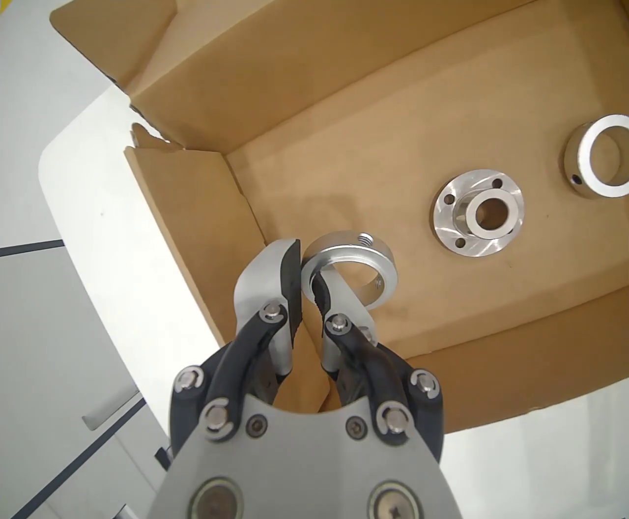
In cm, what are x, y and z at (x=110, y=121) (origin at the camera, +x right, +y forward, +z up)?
(-17.6, 19.8, 12.7)

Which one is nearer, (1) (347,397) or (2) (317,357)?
(1) (347,397)

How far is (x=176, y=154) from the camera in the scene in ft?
0.465

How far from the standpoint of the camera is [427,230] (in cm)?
16.3

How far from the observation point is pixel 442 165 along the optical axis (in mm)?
153

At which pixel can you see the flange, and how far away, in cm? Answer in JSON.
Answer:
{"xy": [477, 213], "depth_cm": 14.7}

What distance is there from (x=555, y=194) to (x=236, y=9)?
21.6 cm

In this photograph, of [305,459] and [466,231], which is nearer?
[305,459]

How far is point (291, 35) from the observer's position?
0.113 metres

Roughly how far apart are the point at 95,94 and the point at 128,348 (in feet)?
0.804

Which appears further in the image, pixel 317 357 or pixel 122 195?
pixel 122 195

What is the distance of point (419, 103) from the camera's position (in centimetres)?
14.7

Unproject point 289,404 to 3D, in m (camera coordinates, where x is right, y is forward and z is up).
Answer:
(-0.012, 0.152, -0.093)

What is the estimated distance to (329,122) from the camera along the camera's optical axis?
6.28 inches

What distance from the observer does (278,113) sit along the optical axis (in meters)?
0.155

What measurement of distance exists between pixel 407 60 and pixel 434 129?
47 mm

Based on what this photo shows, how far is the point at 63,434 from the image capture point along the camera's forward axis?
1.067 ft

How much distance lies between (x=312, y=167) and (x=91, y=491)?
58.7 centimetres

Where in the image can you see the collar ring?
(366, 261)
